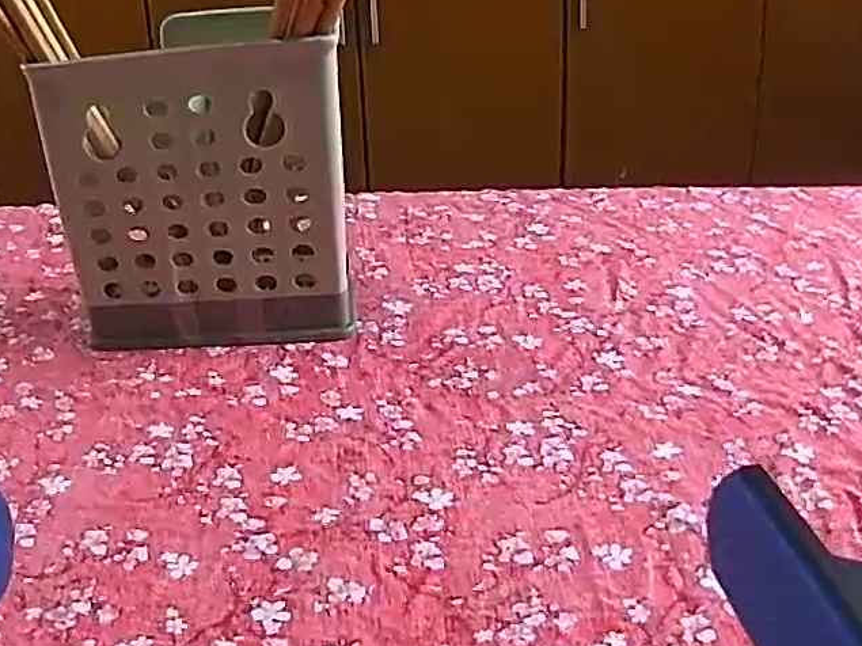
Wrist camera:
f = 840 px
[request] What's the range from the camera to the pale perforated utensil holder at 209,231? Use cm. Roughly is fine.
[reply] Estimated at 37 centimeters.
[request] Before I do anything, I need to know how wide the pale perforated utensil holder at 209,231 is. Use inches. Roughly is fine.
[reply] Close to 5 inches.
